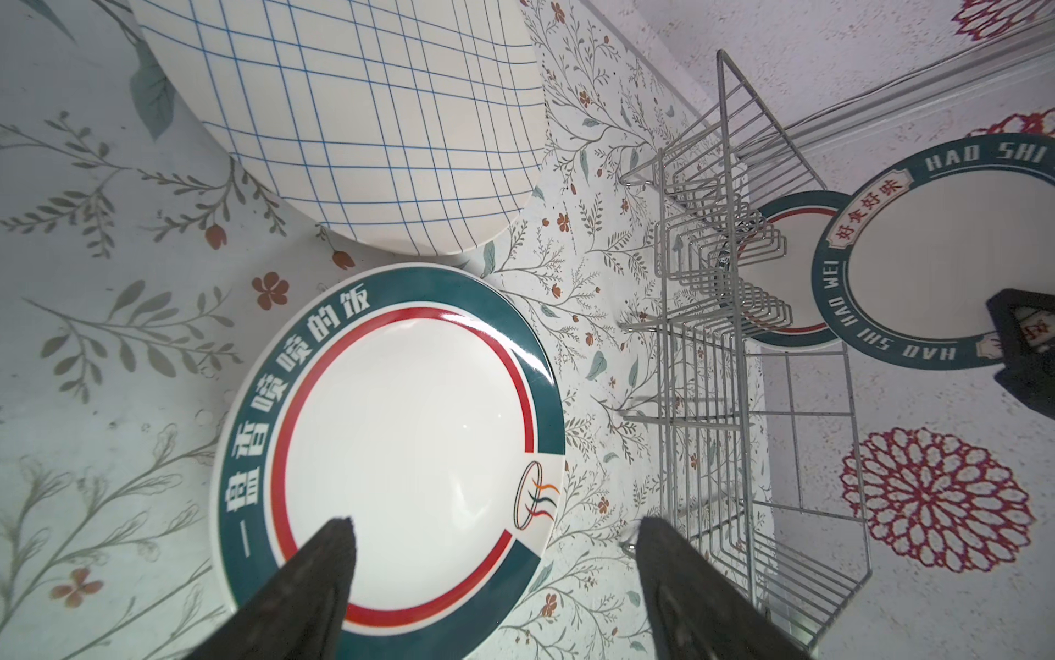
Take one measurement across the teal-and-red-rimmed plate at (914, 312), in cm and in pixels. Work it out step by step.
True size: about 18.5 cm
Opposite edges: (933, 147), (933, 369)
Size in the image = 369 - 147 = 222 px
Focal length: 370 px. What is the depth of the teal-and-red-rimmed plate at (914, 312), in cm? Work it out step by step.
Depth = focal length * true size / size in the image = 370 * 18.5 / 222 = 30.8 cm
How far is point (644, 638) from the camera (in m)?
0.345
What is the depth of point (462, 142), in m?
0.257
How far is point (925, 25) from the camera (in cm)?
45.3
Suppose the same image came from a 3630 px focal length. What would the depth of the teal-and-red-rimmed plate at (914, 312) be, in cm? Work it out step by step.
Depth = focal length * true size / size in the image = 3630 * 18.5 / 222 = 302.5 cm
